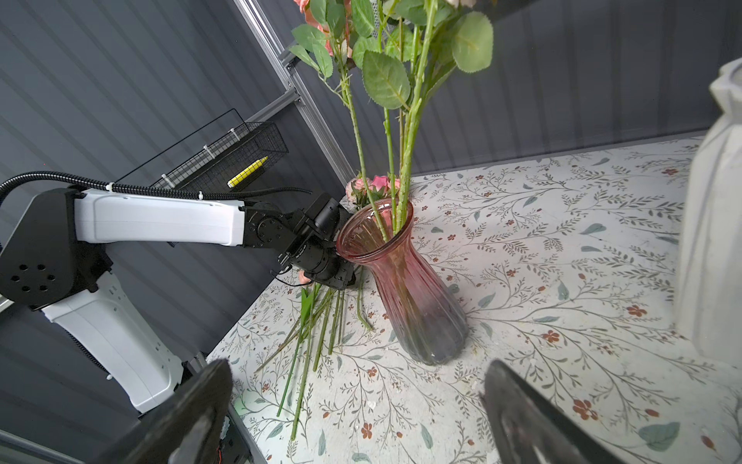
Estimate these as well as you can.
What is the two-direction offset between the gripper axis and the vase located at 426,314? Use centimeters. right 8.8 / down 14.9
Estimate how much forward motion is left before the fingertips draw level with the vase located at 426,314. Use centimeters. 17.9
